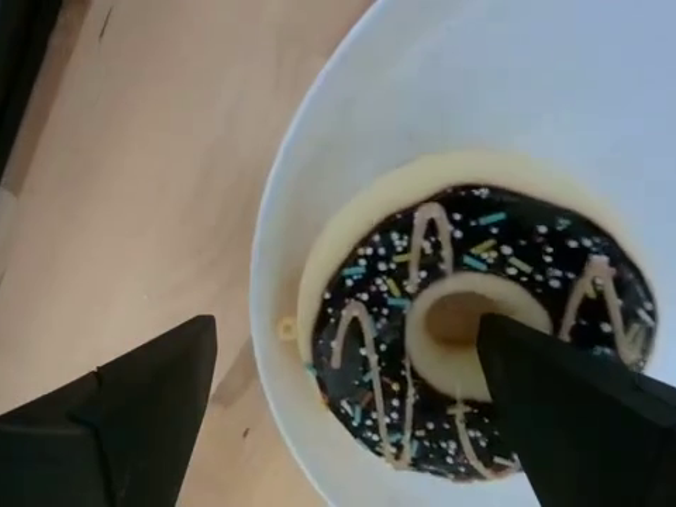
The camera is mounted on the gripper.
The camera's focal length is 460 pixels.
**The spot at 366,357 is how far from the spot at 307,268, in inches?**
Approximately 1.0 in.

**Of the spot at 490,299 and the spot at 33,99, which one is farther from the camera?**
Farther: the spot at 33,99

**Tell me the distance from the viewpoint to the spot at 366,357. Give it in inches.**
Maybe 4.0 in.

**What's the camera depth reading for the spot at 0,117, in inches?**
Roughly 4.4 in from the viewpoint.

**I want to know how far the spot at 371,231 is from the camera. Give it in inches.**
Around 3.8 in.

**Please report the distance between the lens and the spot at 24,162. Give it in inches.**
Its depth is about 4.9 in.

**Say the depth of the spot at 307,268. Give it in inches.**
4.2 in.

